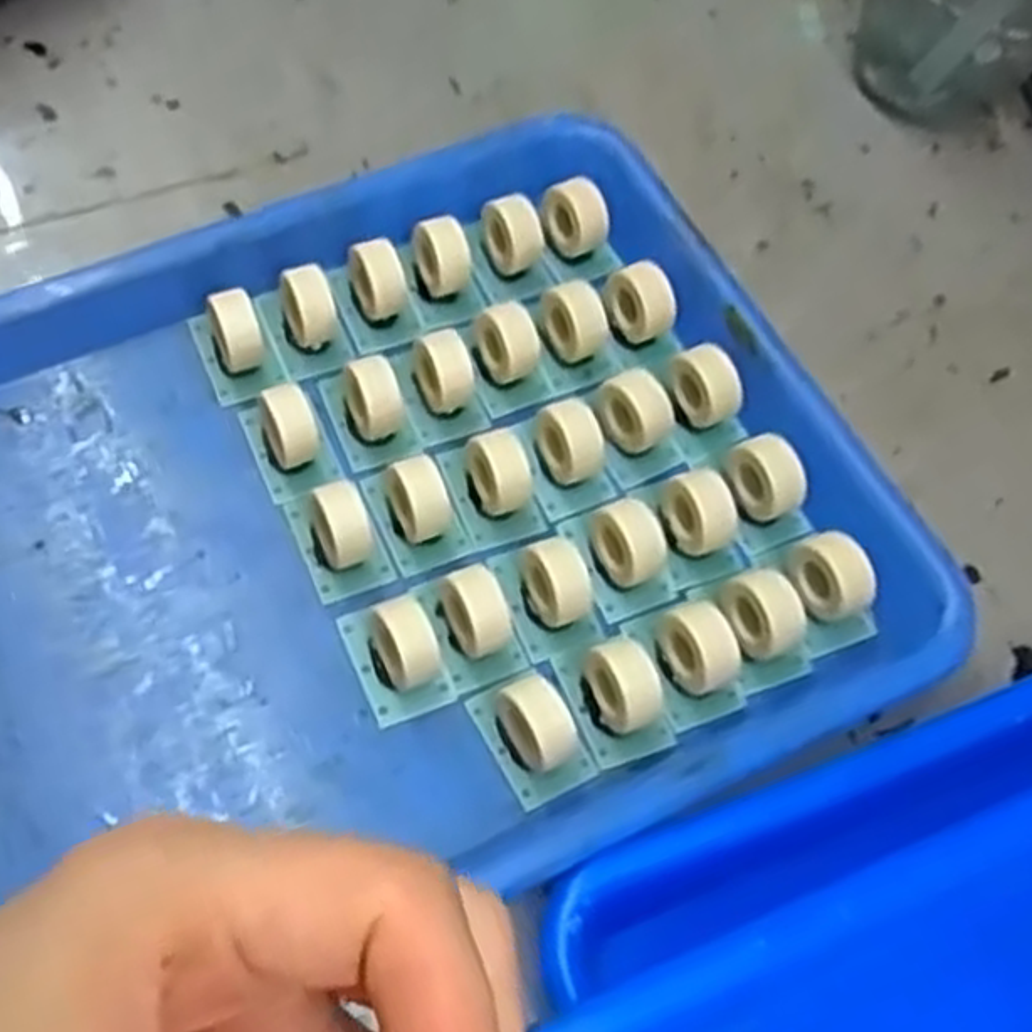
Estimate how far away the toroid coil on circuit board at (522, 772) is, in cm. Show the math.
Edge pixels: (503, 683), (564, 794)
Physical span ≈ 3.8 cm
Span in pixels = √((564 − 503)² + (794 − 683)²) = 127 px
Focal length ≈ 1140 px
Distance from the camera = focal length × physical span / span in pixels = 1140 × 3.8 / 127 = 34.1 cm
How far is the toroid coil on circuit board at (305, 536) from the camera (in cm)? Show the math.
Edge pixels: (320, 486), (364, 593)
Physical span ≈ 3.8 cm
Span in pixels = √((364 − 320)² + (593 − 486)²) = 116 px
Distance from the camera = focal length × physical span / span in pixels = 1140 × 3.8 / 116 = 37.3 cm
